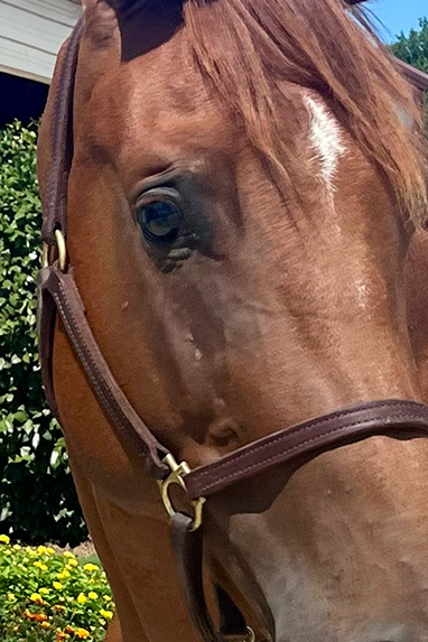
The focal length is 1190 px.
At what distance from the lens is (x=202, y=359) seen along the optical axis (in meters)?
1.50

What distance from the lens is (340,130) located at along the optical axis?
154cm

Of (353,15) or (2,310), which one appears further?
(2,310)

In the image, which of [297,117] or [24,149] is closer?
[297,117]

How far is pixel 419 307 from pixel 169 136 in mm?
505

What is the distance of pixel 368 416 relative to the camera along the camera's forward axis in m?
1.37

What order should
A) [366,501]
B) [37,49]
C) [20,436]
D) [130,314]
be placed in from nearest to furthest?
[366,501], [130,314], [20,436], [37,49]

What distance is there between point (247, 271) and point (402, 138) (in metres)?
0.30

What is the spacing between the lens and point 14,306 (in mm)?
7752

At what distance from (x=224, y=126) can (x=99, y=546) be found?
2.57ft

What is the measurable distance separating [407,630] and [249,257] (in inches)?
19.4

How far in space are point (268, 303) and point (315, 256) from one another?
0.27 feet

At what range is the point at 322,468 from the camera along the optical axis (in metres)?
1.37

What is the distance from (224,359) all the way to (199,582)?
0.31 metres

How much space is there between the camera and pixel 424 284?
184 cm

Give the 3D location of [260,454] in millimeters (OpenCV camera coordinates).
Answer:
(55, 159, 1408)

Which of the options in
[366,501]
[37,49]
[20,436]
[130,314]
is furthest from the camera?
[37,49]

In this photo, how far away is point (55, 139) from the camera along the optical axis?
70.5 inches

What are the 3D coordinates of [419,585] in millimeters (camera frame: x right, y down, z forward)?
(225, 290, 1282)

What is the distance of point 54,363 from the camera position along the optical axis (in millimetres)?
1809

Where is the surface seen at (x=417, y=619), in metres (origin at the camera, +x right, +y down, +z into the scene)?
(0.22, 0.32, 1.27)

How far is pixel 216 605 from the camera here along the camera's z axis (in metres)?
1.59

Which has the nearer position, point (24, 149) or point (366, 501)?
point (366, 501)
